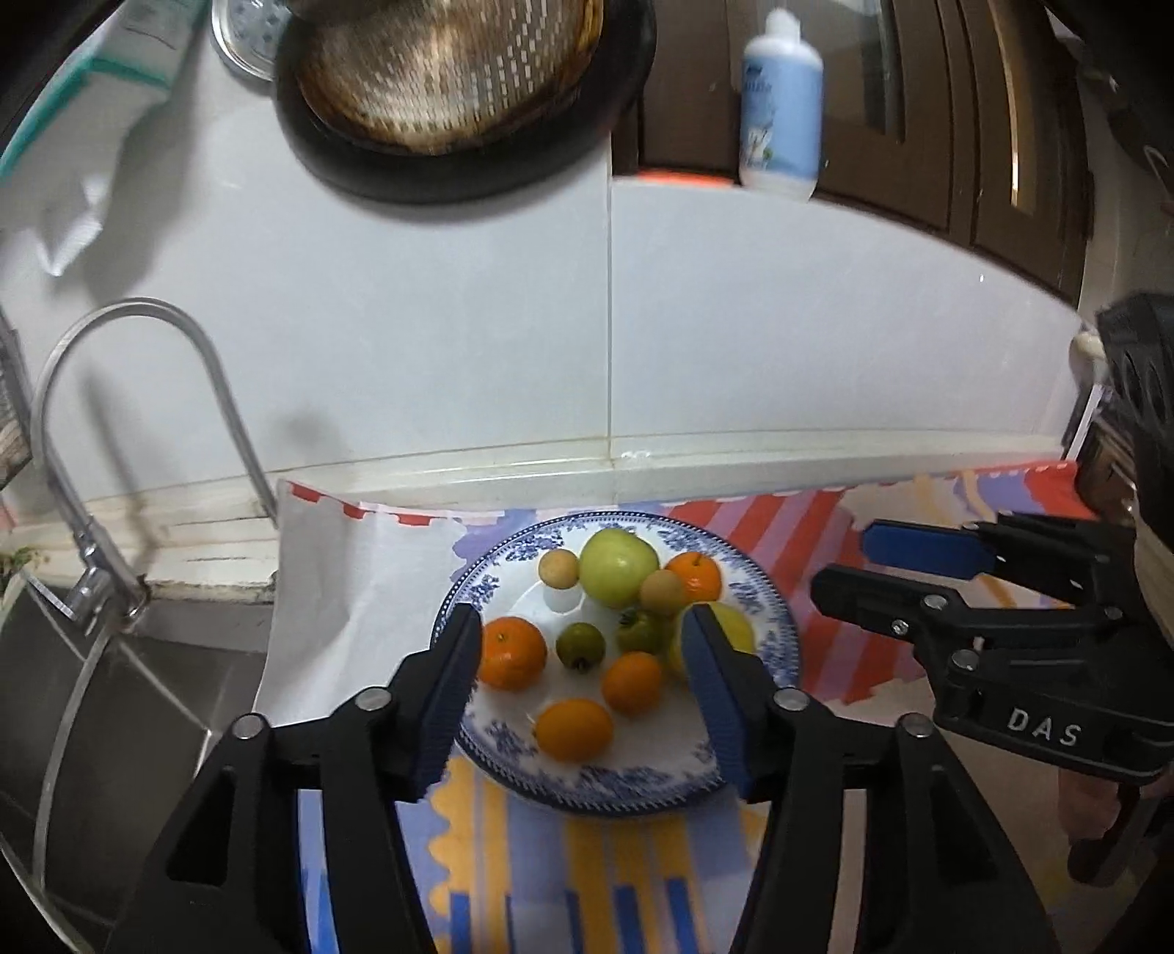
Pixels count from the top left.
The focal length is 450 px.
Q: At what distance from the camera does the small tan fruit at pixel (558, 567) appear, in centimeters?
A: roughly 28.5 centimeters
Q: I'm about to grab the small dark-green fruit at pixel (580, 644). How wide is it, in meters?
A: roughly 0.028 meters
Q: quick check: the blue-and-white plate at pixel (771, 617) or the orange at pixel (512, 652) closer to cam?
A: the orange
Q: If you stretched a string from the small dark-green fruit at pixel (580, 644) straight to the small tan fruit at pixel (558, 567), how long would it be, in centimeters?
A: roughly 6.0 centimeters
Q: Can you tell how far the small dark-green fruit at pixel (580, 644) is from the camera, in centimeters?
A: roughly 23.9 centimeters
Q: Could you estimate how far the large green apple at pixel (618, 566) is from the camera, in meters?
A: roughly 0.258 meters
